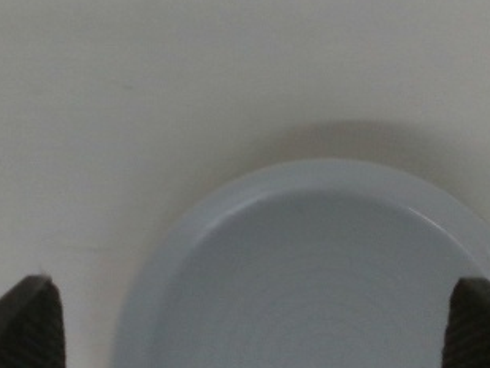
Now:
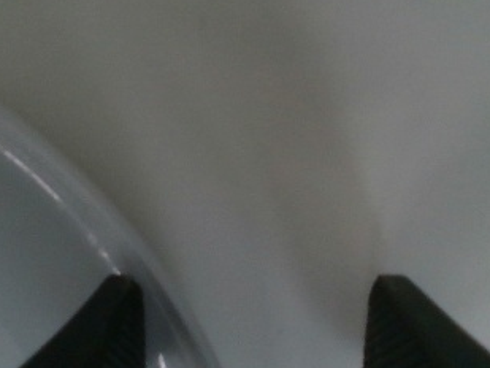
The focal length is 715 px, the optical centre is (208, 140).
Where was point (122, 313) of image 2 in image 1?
on the gripper
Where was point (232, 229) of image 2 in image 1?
out of view
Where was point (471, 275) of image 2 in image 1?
out of view
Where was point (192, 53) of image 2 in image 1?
out of view
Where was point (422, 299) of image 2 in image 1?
on the gripper
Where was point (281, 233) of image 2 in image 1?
out of view
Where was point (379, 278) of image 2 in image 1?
on the gripper
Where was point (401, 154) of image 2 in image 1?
out of view
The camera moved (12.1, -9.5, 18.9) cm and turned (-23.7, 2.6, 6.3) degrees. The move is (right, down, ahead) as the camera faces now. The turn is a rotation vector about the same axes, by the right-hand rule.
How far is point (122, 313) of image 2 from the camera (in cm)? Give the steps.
Match in image 1: it moves with the camera, so can't triangulate
Depth by eye: about 10.2 cm
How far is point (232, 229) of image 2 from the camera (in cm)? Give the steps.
Match in image 1: out of view, so can't triangulate
Depth by eye: about 12.3 cm
